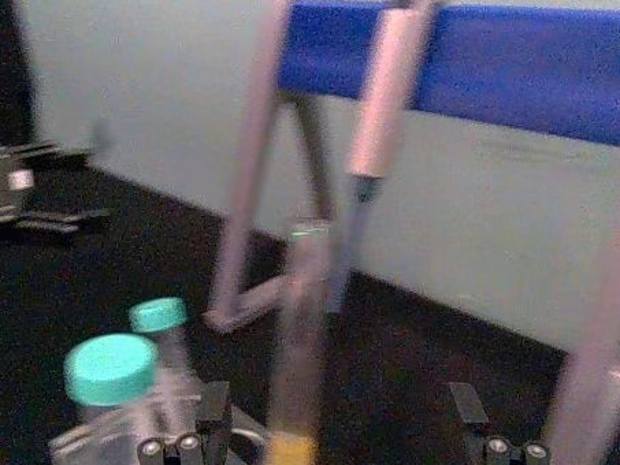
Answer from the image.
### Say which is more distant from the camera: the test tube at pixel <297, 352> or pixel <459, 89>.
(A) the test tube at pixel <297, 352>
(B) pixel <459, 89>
(B)

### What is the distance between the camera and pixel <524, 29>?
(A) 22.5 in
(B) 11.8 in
(B)

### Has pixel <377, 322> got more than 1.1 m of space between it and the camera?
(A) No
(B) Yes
(A)

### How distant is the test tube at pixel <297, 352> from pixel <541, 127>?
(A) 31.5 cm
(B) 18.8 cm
(B)

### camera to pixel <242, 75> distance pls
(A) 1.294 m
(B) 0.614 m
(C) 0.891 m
(B)

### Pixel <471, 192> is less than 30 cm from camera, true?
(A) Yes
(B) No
(B)

